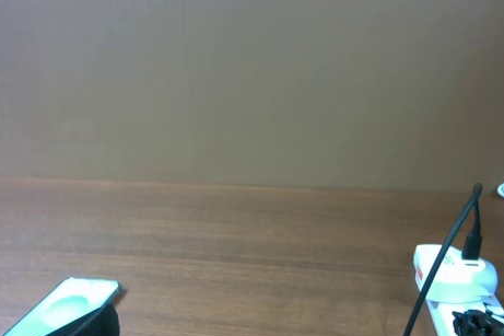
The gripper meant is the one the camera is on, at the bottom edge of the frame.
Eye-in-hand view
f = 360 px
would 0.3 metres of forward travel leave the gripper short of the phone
No.
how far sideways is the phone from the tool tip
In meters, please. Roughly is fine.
0.22 metres left.
